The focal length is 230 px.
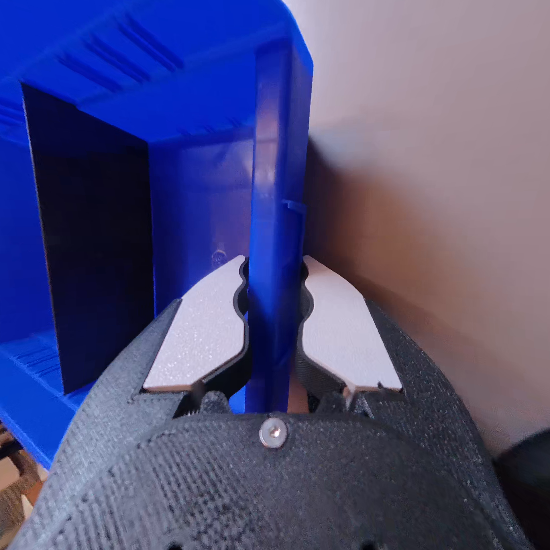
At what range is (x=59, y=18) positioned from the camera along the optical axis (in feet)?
0.298

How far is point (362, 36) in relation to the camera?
0.117m

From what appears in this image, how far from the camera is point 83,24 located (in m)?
0.092

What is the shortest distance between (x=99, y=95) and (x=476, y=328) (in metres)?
0.241

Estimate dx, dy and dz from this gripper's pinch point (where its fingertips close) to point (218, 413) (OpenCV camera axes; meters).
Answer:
(-0.013, 0.041, -0.091)

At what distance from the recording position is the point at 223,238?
169 millimetres

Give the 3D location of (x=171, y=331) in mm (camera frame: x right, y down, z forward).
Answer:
(-35, 19, 79)

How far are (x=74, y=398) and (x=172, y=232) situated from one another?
14.5cm

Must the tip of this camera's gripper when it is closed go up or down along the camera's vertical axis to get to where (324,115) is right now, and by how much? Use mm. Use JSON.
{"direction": "up", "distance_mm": 81}

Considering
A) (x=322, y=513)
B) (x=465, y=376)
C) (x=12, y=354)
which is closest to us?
(x=322, y=513)

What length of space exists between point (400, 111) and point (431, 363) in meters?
0.117

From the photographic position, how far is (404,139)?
0.378ft

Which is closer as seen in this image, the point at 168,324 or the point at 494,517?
the point at 494,517

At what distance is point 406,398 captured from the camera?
60mm

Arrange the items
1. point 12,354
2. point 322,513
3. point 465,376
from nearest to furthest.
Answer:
1. point 322,513
2. point 465,376
3. point 12,354

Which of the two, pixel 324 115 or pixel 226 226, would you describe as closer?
pixel 324 115

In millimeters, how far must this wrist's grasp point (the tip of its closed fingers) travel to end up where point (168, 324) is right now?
78

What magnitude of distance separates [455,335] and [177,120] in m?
0.208

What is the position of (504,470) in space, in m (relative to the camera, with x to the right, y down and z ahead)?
(0.107, 0.091, 0.107)

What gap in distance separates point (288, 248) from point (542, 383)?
0.129 meters

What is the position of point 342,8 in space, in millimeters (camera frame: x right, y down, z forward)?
(35, -137, 119)

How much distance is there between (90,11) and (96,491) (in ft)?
0.487

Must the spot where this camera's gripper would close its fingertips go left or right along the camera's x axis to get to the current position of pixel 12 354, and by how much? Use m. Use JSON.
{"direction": "left", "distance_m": 0.241}

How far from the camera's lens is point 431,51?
105mm

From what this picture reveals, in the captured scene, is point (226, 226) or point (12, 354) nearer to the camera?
point (226, 226)

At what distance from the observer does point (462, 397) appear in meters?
0.119

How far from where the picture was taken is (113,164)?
0.167 meters
